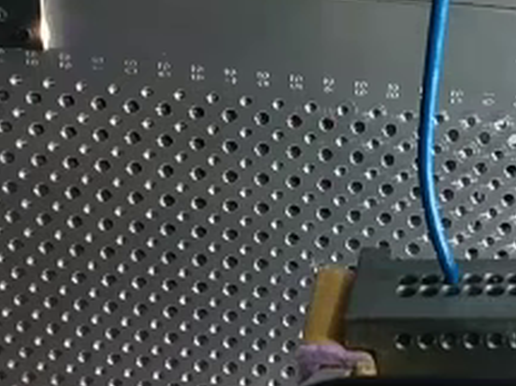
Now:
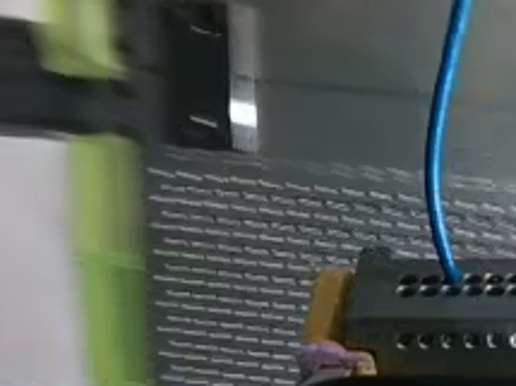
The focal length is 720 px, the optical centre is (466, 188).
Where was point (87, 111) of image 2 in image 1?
out of view
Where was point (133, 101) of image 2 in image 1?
out of view
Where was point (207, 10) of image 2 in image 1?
out of view
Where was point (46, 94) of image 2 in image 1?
out of view
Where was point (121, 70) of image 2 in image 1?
out of view
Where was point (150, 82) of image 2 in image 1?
out of view
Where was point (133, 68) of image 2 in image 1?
out of view
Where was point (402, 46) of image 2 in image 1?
out of view
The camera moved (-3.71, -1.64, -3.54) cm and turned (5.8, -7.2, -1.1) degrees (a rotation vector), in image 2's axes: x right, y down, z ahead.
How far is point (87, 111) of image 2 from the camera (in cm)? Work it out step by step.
In image 1: out of view, so can't triangulate
Estimated depth ≈ 51.9 cm
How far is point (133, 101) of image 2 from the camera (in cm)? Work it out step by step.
In image 1: out of view, so can't triangulate
Estimated depth ≈ 51.4 cm
